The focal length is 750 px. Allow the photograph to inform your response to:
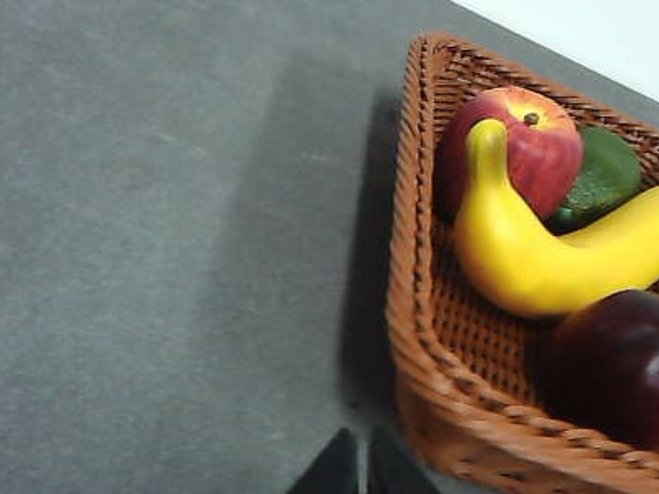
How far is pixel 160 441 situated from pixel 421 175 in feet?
0.47

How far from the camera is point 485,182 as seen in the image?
0.981ft

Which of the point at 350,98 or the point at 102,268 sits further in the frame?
the point at 350,98

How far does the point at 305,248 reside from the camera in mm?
344

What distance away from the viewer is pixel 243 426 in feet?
0.85

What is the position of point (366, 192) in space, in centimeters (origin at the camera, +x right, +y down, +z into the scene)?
(2.0, -2.9, 40.0)

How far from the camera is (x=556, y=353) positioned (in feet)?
1.01

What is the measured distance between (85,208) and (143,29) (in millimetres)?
162

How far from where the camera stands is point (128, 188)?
326mm

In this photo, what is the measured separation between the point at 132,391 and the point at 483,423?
0.377 ft

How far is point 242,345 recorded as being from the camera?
286mm

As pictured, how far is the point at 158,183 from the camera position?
1.103ft

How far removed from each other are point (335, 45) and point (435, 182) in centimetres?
18.5

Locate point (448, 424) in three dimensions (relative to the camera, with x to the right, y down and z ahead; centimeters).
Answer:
(4.0, 5.9, 24.9)

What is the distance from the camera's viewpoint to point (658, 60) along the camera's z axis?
72.3cm

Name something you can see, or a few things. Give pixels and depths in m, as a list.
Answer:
- plum (629, 363): 0.277 m
- wicker basket (438, 353): 0.228 m
- banana (551, 253): 0.319 m

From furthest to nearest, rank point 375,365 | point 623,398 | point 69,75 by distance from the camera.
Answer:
point 69,75
point 375,365
point 623,398

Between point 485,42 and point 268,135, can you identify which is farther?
point 485,42
